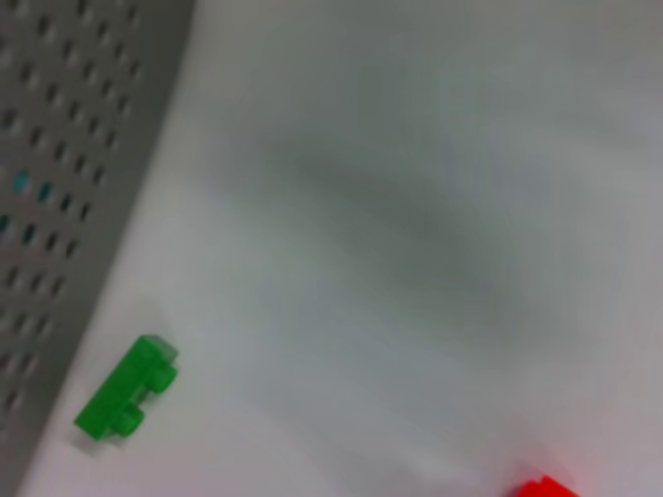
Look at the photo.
Give me the range from the camera to the point at (327, 430). Answer in centimeters. About 19.4 centimetres
So how far away from us is the point at (160, 176) in this picture (centimeters)? About 20.9 centimetres
Any idea how far the point at (160, 176) is from the point at (327, 430) (centimeters)? About 9.8 centimetres
Is the point at (93, 143) in front of the point at (249, 204), as seen from the camera? (Y/N) Y
What depth does the camera see the point at (481, 457) at (centimeters)? About 19.0 centimetres
